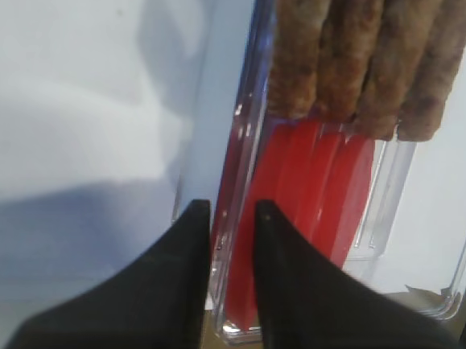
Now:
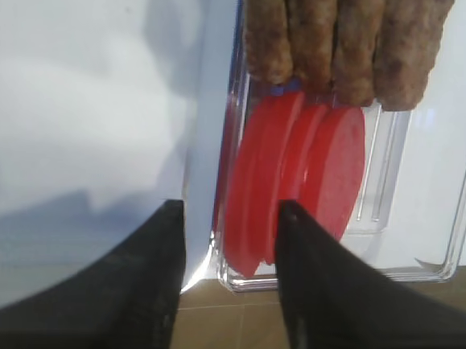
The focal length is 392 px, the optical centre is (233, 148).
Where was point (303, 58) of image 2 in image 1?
[330, 92]
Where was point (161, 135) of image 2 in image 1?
[151, 159]
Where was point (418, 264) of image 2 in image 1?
[407, 290]
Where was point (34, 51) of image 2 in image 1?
[2, 59]
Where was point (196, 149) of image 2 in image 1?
[190, 174]
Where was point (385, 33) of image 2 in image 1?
[422, 67]
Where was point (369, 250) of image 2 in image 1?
[362, 276]
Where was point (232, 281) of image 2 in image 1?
[227, 332]
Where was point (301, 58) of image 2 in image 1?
[327, 92]
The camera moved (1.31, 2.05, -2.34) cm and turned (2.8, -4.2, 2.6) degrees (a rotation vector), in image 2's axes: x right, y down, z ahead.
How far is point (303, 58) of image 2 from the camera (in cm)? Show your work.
Match in image 1: (330, 92)
Lens distortion: small
Corrected for the turn = (330, 92) rotated by (-2.8, 4.2, -2.6) degrees = (358, 105)
Shift in x = 358 - 303 = 55 px
Pixels from centre = 358 - 233 = 125 px
Depth = (focal length * move right - pixels from centre * move ahead) / shift = (392 * 1.31 - 125 * (-2.34)) / 55 = (513.52 - (-292.5)) / 55 = 806.02 / 55 = 14.7 cm
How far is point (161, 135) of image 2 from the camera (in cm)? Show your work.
Match in image 1: (151, 159)
Lens distortion: small
Corrected for the turn = (151, 159) rotated by (-2.8, 4.2, -2.6) degrees = (181, 181)
Shift in y = 181 - 135 = 46 px
Pixels from centre = 181 - 148 = 33 px
Depth = (focal length * move down - pixels from centre * move ahead) / shift = (392 * 2.05 - 33 * (-2.34)) / 46 = (803.6 - (-77.22)) / 46 = 880.82 / 46 = 19.1 cm
